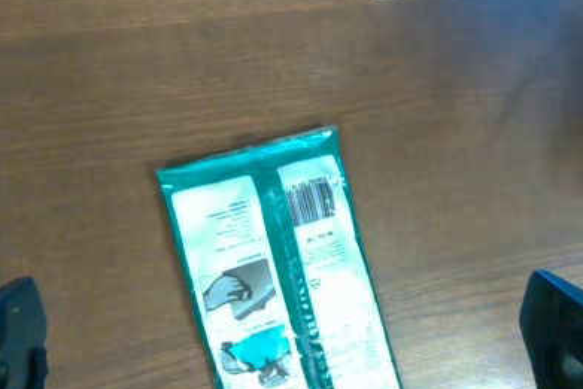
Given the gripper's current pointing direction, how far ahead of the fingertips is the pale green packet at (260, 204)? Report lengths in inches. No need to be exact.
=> 9 inches
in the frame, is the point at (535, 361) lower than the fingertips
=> yes
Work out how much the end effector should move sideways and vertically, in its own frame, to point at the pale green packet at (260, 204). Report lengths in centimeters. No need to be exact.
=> 2 centimeters to the left, 14 centimeters down
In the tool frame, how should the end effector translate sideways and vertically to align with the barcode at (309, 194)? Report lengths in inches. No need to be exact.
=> 1 inch to the right, 5 inches down
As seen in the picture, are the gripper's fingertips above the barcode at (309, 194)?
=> no
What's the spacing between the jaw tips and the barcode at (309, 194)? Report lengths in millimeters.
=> 277 millimeters
